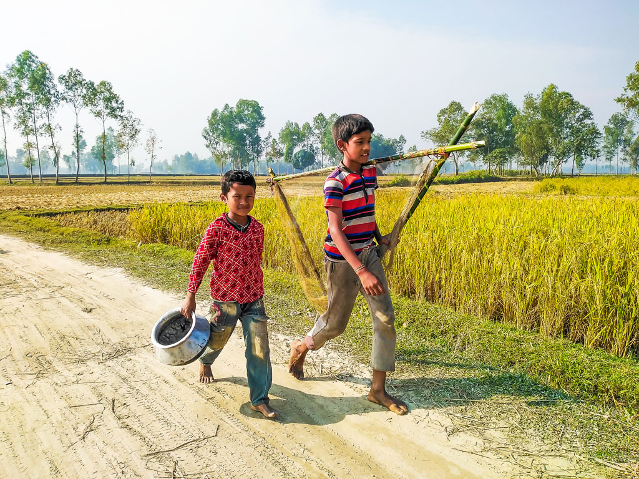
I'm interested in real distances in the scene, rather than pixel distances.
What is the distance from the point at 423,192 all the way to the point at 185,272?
13.2ft

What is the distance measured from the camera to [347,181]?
97.2 inches

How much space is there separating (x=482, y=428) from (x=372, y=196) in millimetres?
1443

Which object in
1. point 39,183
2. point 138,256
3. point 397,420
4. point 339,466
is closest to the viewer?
point 339,466

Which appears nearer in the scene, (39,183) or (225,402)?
(225,402)

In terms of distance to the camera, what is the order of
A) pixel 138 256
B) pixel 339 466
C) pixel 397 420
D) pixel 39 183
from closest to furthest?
pixel 339 466 → pixel 397 420 → pixel 138 256 → pixel 39 183

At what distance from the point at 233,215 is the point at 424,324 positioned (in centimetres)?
211

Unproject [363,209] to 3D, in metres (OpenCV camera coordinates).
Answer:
(0.26, -0.18, 2.53)

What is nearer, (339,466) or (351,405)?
(339,466)

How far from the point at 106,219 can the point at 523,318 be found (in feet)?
33.8

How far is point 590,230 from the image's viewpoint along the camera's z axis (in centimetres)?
486

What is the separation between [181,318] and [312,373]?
1.02m

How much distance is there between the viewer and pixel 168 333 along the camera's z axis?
2.69 meters

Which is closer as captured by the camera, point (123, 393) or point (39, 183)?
point (123, 393)

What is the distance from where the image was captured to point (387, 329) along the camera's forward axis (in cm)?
254

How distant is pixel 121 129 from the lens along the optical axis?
42.1 meters

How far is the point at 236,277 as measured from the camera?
265 cm

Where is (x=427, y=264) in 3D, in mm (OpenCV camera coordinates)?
(1145, 262, 4578)

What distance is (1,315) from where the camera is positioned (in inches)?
168

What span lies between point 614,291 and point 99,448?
3.68 m

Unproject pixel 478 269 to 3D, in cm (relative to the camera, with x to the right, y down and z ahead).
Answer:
(156, 29, 420)

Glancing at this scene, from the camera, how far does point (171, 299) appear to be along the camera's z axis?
4.94 metres

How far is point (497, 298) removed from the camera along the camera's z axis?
4.07 m
